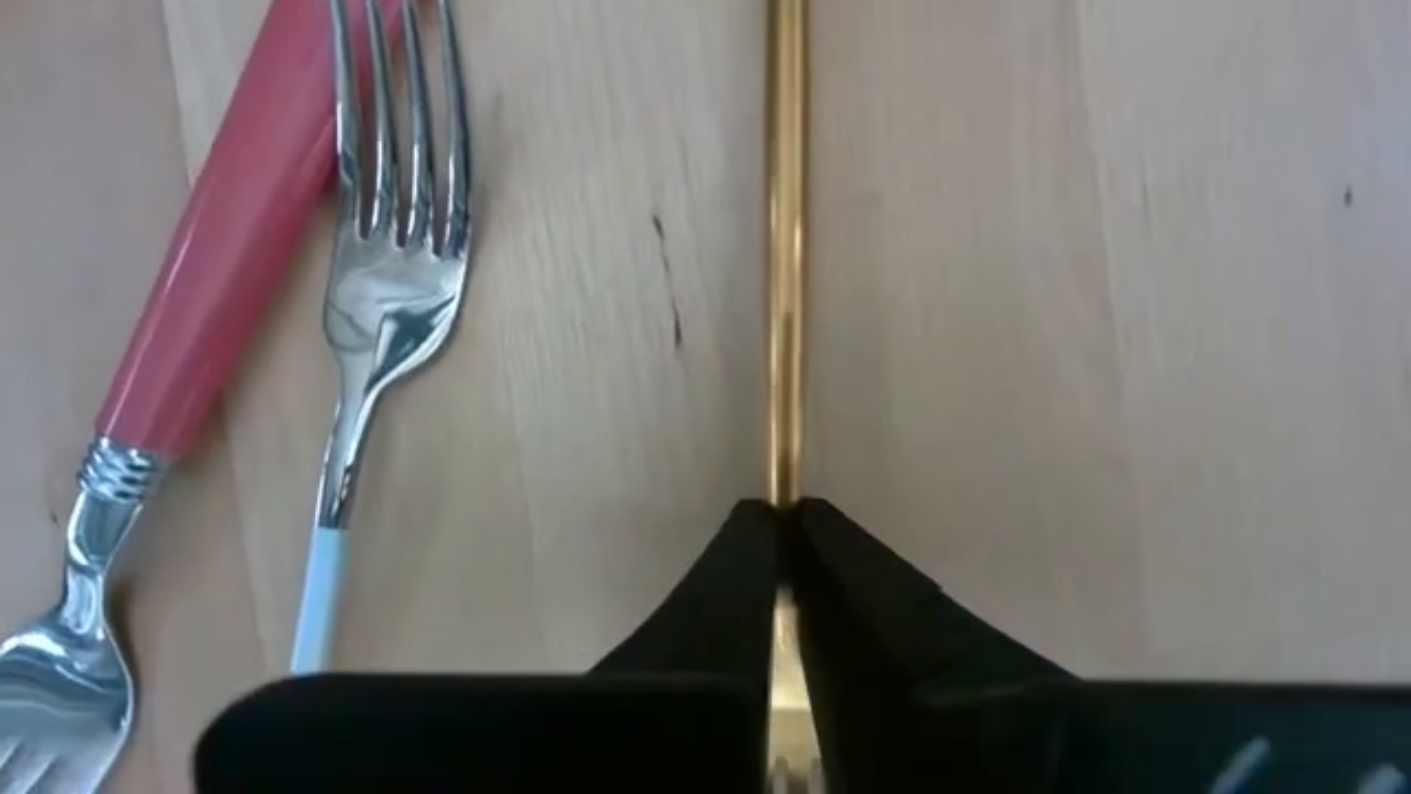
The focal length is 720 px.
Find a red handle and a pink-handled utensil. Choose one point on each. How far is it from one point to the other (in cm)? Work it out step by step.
Red handle: pixel (267, 168), depth ≈ 10.5 cm
Pink-handled utensil: pixel (67, 680), depth ≈ 11.3 cm
Difference across the image ≈ 8.7 cm
Depth difference = 11.3 - 10.5 = 0.8 cm
Straight-line distance = √(difference across the image² + depth difference²) = √(8.7² + 0.8²) = 8.7 cm
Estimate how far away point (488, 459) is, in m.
0.113
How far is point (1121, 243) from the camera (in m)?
0.108
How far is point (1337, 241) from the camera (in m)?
0.107
